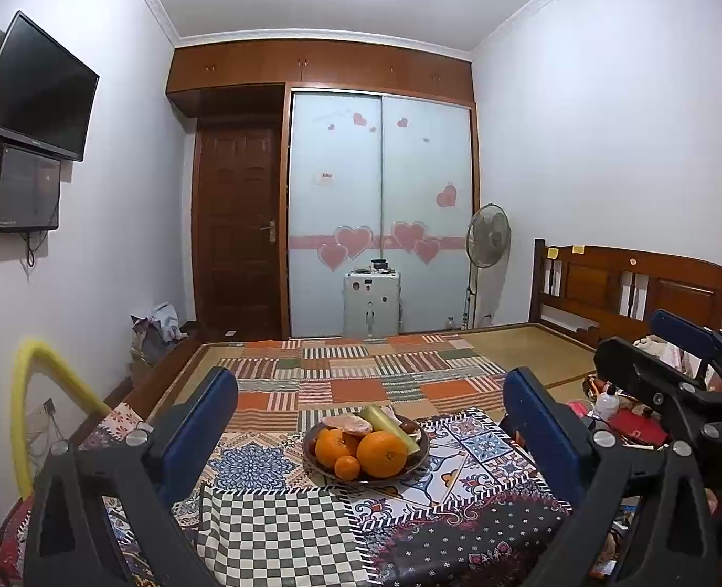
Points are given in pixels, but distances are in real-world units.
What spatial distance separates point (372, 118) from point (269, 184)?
1.092 metres

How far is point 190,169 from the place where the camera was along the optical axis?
255.7 cm

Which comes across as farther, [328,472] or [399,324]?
[399,324]

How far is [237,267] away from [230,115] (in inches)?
57.26

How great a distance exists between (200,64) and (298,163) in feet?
4.057

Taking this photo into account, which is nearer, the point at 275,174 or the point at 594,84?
the point at 594,84

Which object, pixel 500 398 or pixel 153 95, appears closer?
pixel 500 398

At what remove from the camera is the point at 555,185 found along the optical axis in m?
1.545

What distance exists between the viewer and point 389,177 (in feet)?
7.605

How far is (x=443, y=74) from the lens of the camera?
2205 mm

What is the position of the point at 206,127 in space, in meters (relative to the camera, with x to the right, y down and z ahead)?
(-1.485, -1.549, 2.512)

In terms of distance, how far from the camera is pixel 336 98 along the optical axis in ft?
7.055

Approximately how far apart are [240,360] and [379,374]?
59.5 centimetres

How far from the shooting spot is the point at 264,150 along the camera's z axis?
2.646 meters

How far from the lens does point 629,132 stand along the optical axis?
0.942 metres

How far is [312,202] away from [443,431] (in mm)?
2031

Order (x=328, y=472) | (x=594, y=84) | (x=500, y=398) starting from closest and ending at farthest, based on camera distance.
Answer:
(x=328, y=472), (x=500, y=398), (x=594, y=84)

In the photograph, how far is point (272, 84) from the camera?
200.0cm

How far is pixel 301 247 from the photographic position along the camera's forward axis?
7.591 ft

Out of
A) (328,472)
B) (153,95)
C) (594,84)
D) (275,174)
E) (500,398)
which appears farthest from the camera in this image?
(275,174)

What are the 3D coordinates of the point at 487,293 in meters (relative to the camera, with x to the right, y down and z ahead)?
(0.948, 0.004, 2.292)

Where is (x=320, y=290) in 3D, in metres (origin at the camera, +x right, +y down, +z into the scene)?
(-0.297, -0.021, 2.383)

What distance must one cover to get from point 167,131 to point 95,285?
150.7cm
